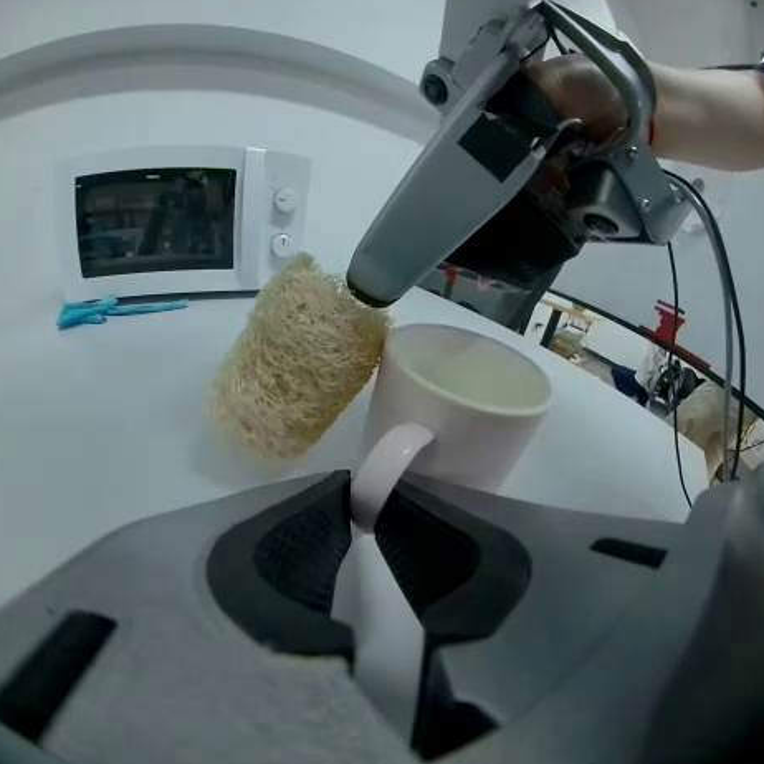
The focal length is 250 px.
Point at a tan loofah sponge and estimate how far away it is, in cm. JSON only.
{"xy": [306, 351], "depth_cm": 9.9}
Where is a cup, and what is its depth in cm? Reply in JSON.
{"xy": [457, 409], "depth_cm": 7.7}
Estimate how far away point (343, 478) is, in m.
0.076
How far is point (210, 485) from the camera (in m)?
0.123
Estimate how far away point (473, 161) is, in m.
0.056
